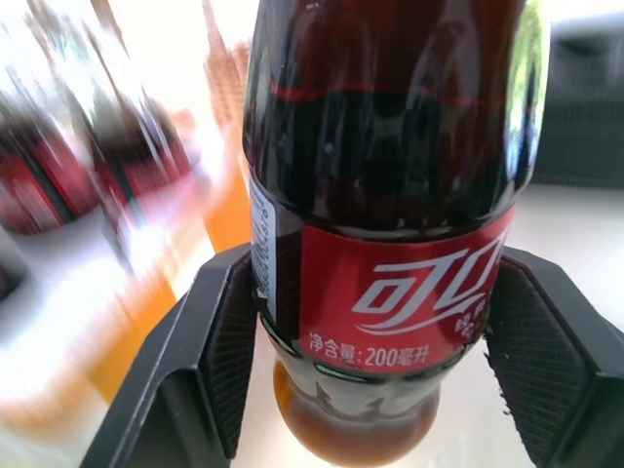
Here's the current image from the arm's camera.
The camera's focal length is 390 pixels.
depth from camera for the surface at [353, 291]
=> 60 millimetres
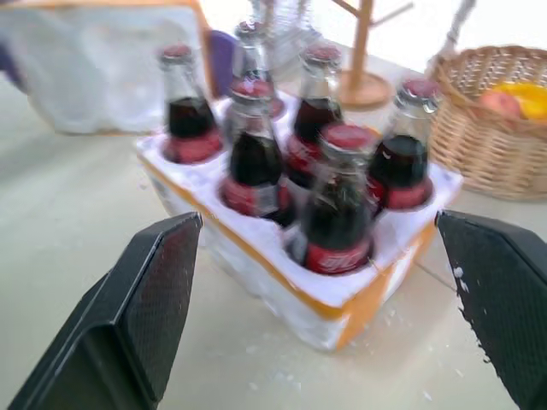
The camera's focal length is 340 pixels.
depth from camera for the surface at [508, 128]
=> 338 millimetres
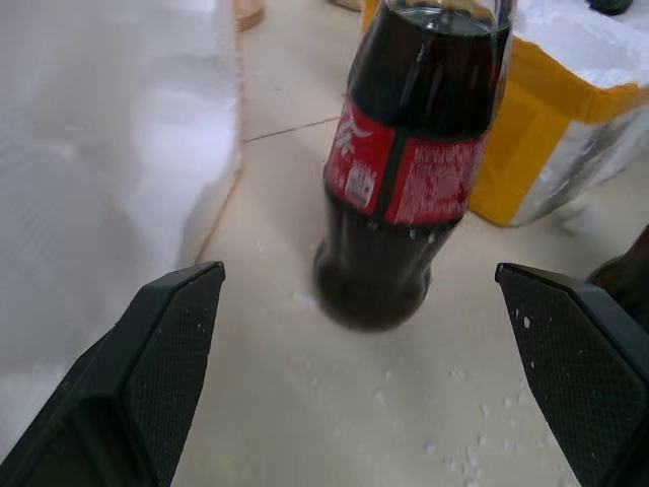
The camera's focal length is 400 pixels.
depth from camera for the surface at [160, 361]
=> 66 millimetres
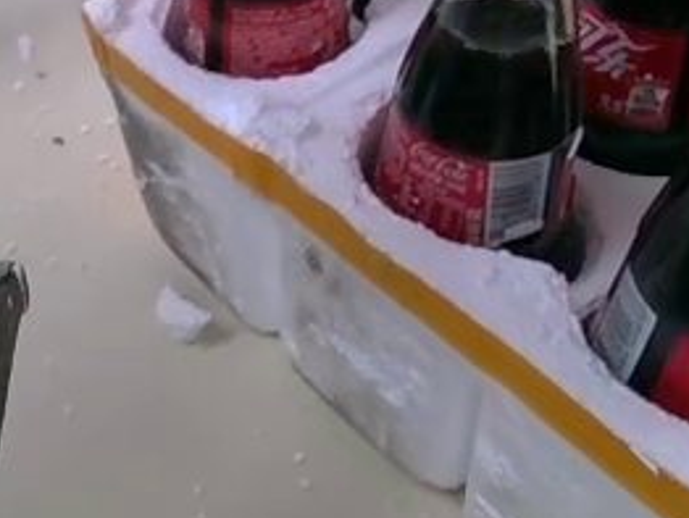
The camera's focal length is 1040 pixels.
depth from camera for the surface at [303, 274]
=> 293 millimetres
